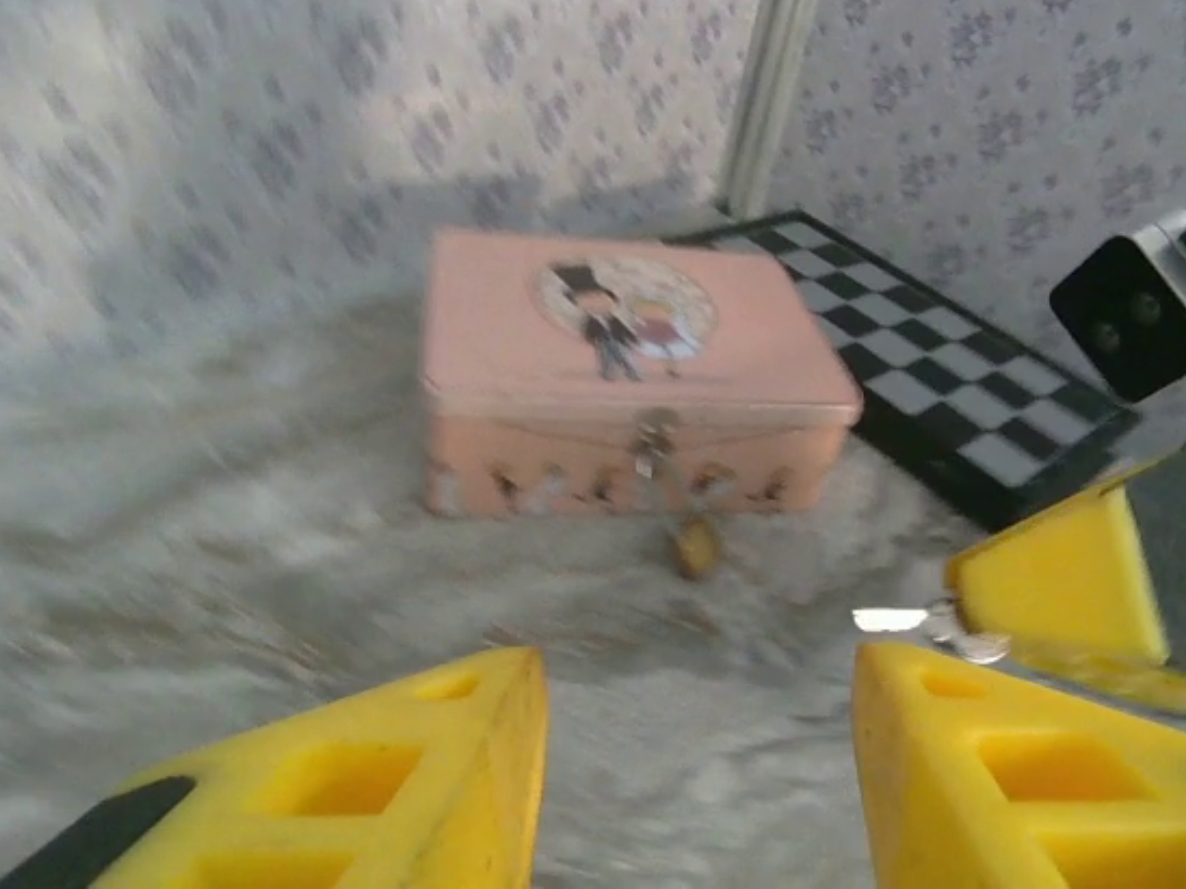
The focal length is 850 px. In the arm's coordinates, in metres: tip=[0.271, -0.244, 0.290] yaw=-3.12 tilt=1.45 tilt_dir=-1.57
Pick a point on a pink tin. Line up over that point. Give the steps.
Pink tin: at (570, 347)
Going straight down, the gripper lands: below the picture
Error right in the picture ~ -0.034 m
Error up in the picture ~ 0.349 m
Picture right, in the arm's axes = (cos(yaw), sin(yaw)) = (cos(-3.12), sin(-3.12)) = (-1.000, -0.022)
Picture up, in the arm's axes = (-sin(yaw), cos(yaw)) = (0.022, -1.000)
Move = error right * picture right + error up * picture up = -0.034 * (-1.000, -0.022) + 0.349 * (0.022, -1.000) = (0.042, -0.348) m
Goal = tip + move = (0.271, -0.244) + (0.042, -0.348) = (0.313, -0.592) m
Distance to move = sqrt(0.042**2 + (-0.348)**2) = 0.351 m
Lined up to begin with (within 0.02 m)? 0.351 >= 0.02, so no
